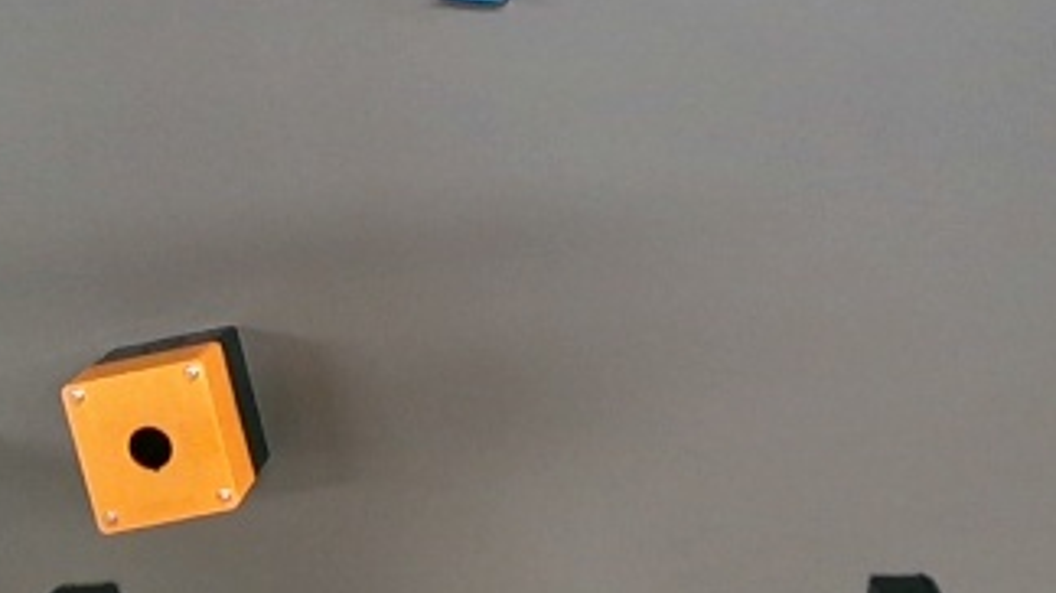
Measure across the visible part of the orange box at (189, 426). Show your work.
Physical size ≈ 8.7 cm
Endpoints: (79, 454), (256, 410)
Apparent size = √((256 − 79)² + (454 − 410)²) = 182 px
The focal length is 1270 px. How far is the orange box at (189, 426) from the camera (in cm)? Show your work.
Distance from the camera = focal length × physical size / apparent size = 1270 × 8.7 / 182 = 60.7 cm
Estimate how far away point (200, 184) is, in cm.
66.1
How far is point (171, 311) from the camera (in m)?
0.67
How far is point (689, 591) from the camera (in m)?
0.69
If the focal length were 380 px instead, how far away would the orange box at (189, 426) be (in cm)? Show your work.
Distance from the camera = focal length × physical size / apparent size = 380 × 8.7 / 182 = 18.2 cm
